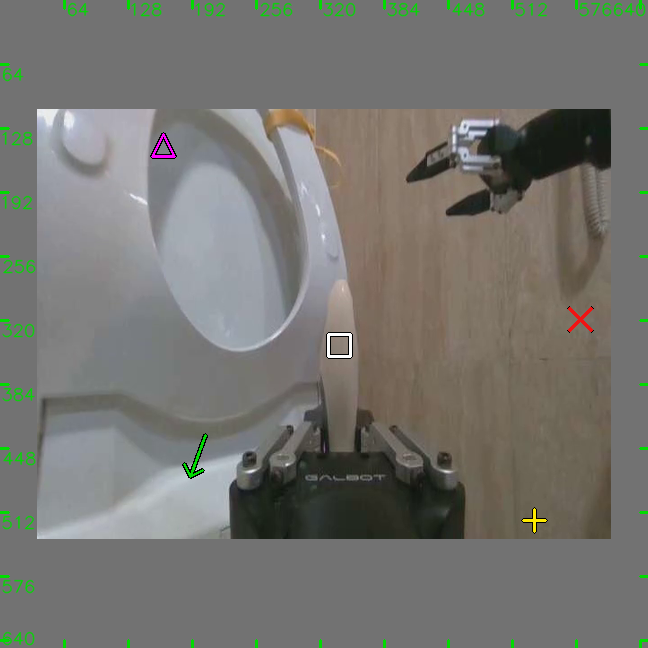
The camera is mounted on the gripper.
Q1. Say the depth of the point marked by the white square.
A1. 6.8 inches

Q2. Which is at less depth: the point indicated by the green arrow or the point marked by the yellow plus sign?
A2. The point indicated by the green arrow

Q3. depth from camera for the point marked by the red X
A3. 20.2 inches

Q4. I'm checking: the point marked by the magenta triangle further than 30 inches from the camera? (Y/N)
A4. N

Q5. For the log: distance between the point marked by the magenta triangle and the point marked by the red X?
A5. 27.5 inches

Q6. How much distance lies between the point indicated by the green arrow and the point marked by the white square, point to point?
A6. 10.3 inches

